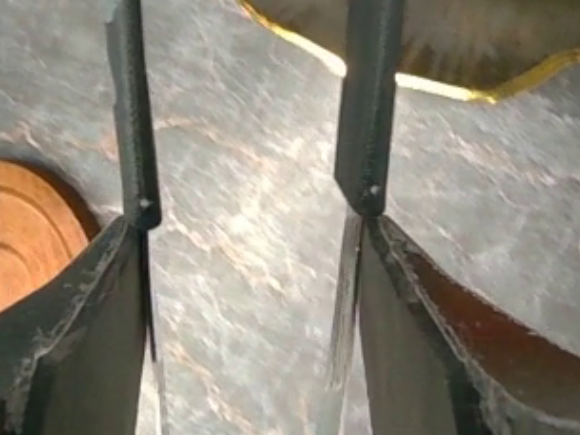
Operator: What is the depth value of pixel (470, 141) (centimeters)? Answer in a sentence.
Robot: It's roughly 27.3 cm from the lens.
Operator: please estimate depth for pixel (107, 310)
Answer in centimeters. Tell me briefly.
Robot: Approximately 10.0 cm.
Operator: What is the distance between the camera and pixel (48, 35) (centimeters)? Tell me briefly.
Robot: About 33.6 cm from the camera.
